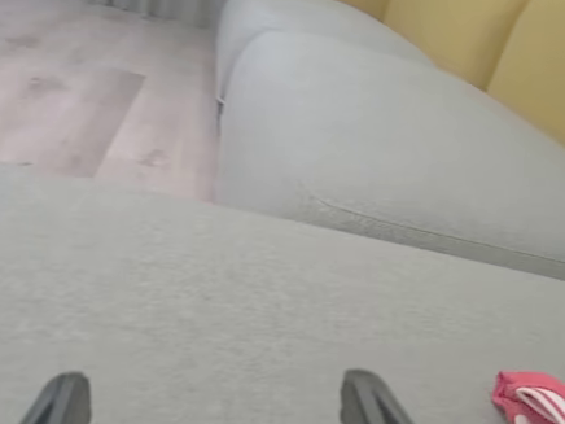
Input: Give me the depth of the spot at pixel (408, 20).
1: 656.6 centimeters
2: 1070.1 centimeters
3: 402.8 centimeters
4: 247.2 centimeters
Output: 4
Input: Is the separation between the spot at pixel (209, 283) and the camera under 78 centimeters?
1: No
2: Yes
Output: 2
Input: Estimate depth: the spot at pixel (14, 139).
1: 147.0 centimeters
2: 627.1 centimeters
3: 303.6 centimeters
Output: 1
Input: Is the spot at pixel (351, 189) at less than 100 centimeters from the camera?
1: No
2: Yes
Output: 2
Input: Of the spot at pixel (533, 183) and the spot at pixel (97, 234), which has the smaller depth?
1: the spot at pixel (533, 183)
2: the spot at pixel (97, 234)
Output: 2
